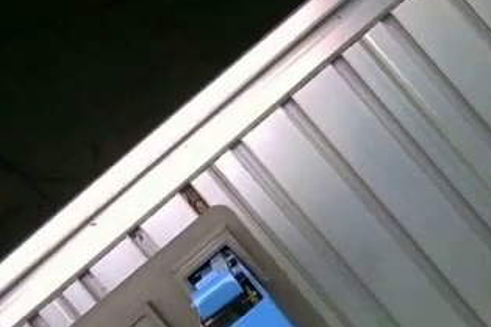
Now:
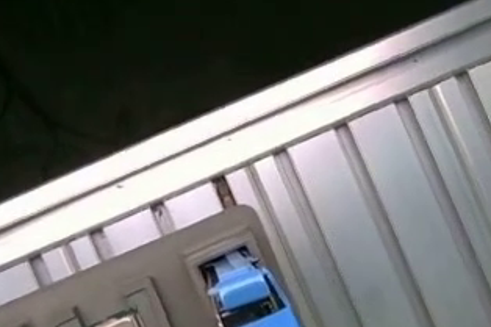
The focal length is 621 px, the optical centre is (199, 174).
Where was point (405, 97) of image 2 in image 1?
[339, 55]
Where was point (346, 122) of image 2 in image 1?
[290, 96]
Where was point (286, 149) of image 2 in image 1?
[241, 139]
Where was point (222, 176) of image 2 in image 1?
[188, 184]
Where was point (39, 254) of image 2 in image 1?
[37, 312]
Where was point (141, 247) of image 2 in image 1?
[131, 276]
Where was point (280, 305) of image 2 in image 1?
[259, 297]
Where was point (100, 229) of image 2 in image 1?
[87, 270]
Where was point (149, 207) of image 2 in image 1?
[127, 235]
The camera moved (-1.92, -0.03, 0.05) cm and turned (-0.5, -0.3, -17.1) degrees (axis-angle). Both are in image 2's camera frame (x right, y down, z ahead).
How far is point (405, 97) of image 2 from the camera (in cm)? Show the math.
In image 1: (339, 55)
Lens distortion: small
Corrected for the turn = (339, 55) rotated by (0.5, 0.3, 17.1) degrees = (372, 96)
Parallax in x = 372 − 405 = -33 px
Pixels from centre = 372 − 199 = 173 px
Depth = (focal length × move right − pixels from centre × move ahead) / parallax = (621 × (-1.92) − 173 × 0.05) / (-33) = (-1192.32 − 8.65) / (-33) = -1200.97 / (-33) = 36.4 cm
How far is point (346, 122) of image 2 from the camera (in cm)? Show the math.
In image 1: (290, 96)
Lens distortion: small
Corrected for the turn = (290, 96) rotated by (0.5, 0.3, 17.1) degrees = (313, 121)
Parallax in x = 313 − 346 = -33 px
Pixels from centre = 313 − 199 = 114 px
Depth = (focal length × move right − pixels from centre × move ahead) / parallax = (621 × (-1.92) − 114 × 0.05) / (-33) = (-1192.32 − 5.7) / (-33) = -1198.02 / (-33) = 36.3 cm
